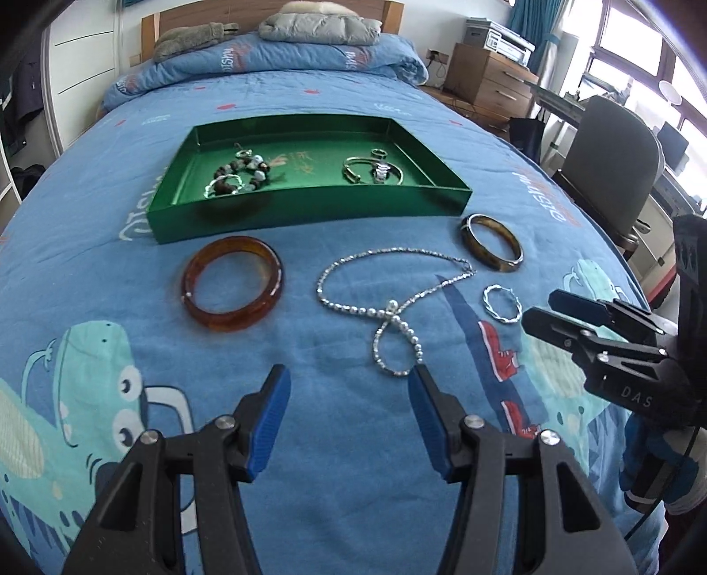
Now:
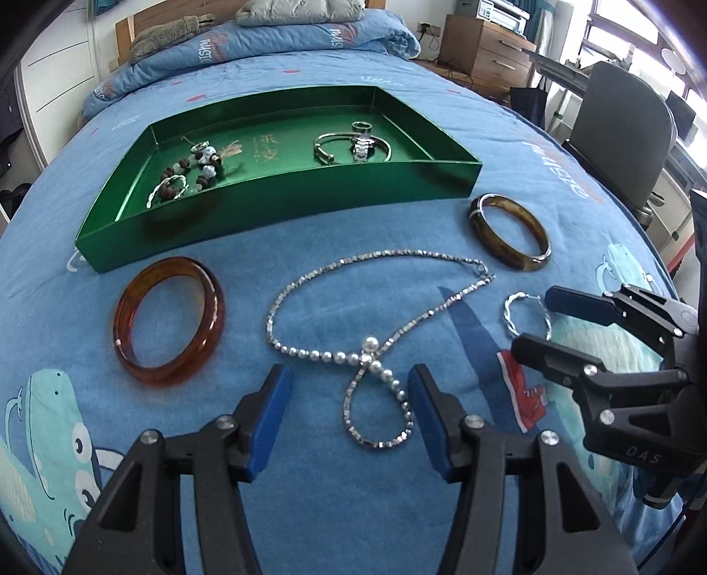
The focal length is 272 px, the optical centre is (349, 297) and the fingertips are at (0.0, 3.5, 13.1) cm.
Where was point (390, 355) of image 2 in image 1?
[404, 314]
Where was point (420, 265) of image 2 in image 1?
[423, 259]
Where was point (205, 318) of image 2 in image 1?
[270, 282]
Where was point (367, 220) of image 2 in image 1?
[386, 226]
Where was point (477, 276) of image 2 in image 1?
[464, 270]
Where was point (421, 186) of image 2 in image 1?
[425, 205]
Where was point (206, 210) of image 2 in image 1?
[260, 206]
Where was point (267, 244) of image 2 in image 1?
[313, 236]
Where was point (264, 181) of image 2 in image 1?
[308, 190]
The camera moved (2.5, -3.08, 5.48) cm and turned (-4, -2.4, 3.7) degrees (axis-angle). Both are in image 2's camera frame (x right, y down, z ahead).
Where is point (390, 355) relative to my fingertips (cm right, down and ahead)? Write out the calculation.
Same point in image 1: (404, 314)
Lens distortion: small
With the camera's turn undone = (404, 314) rotated by (4, 2.4, -3.7) degrees = (416, 291)
Disparity in y = 291 − 355 = -64 px
Pixels from centre = 291 − 297 = -6 px
Depth = (focal length × move down − pixels from centre × move ahead) ÷ disparity = (272 × (-3.08) − (-6) × 5.48) ÷ (-64) = (-837.76 − (-32.88)) ÷ (-64) = -804.88 ÷ (-64) = 12.6 cm
Right of the camera = (x − centre x) × depth ÷ focal length = (390 − 349) × 12.6 ÷ 272 = 1.9 cm
Down from the camera = (y − centre y) × depth ÷ focal length = (355 − 297) × 12.6 ÷ 272 = 2.7 cm
From the fingertips = (right, down, depth) − fingertips = (1.9, 2.7, 12.6) − (0.0, 3.5, 13.1) = (1.9, -0.8, -0.5) cm
Is that point where the fingertips would close? yes
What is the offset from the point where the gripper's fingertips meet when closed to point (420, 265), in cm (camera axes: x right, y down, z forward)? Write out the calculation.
Same point in image 1: (423, 259)
Lens distortion: small
With the camera's turn undone = (423, 259) rotated by (4, 2.4, -3.7) degrees = (433, 234)
Disparity in y = 234 − 265 = -31 px
Pixels from centre = 234 − 297 = -63 px
Depth = (focal length × move down − pixels from centre × move ahead) ÷ disparity = (272 × (-3.08) − (-63) × 5.48) ÷ (-31) = (-837.76 − (-345.24)) ÷ (-31) = -492.52 ÷ (-31) = 15.9 cm
Right of the camera = (x − centre x) × depth ÷ focal length = (420 − 349) × 15.9 ÷ 272 = 4.2 cm
Down from the camera = (y − centre y) × depth ÷ focal length = (265 − 297) × 15.9 ÷ 272 = -1.9 cm
From the fingertips = (right, down, depth) − fingertips = (4.2, -1.9, 15.9) − (0.0, 3.5, 13.1) = (4.2, -5.4, 2.8) cm
Is that point where the fingertips would close? no
